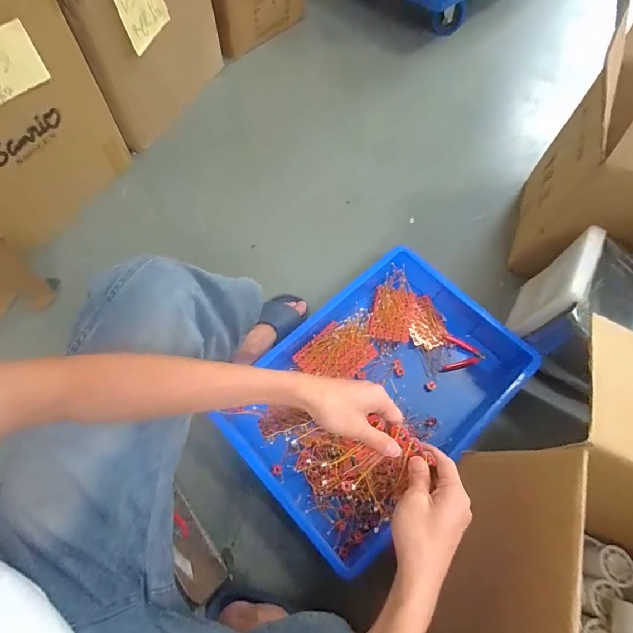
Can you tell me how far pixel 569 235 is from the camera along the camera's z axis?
0.90 m

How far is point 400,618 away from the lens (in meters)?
0.29

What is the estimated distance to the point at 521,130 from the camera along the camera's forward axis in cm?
133.7

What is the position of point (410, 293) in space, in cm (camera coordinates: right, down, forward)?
(23.4, -5.5, 93.4)

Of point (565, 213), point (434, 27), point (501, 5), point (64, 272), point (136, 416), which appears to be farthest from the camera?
point (501, 5)

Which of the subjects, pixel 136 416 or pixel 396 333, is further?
pixel 396 333

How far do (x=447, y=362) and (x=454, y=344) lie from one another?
1.96 inches

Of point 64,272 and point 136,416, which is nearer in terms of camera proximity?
point 136,416

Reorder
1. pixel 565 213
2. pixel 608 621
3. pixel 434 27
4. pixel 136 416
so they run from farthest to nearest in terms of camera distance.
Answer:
1. pixel 434 27
2. pixel 565 213
3. pixel 608 621
4. pixel 136 416

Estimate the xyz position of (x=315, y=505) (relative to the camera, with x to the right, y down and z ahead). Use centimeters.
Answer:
(-0.1, 37.7, 72.5)

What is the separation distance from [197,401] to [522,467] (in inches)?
14.99

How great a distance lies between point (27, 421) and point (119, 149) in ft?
3.27

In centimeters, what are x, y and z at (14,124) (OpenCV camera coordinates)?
(-68.4, -43.3, 84.6)

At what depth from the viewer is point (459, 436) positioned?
77.9 centimetres

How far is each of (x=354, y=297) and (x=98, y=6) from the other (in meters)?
0.96

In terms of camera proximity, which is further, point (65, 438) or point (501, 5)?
point (501, 5)

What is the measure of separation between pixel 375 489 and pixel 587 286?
22.11 inches

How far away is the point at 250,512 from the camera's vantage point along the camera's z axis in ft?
2.47

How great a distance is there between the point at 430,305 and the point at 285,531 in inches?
24.26

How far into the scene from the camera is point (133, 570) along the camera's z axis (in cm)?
39.4

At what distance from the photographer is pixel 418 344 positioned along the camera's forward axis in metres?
0.90

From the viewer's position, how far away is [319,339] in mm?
865

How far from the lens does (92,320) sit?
38.9cm
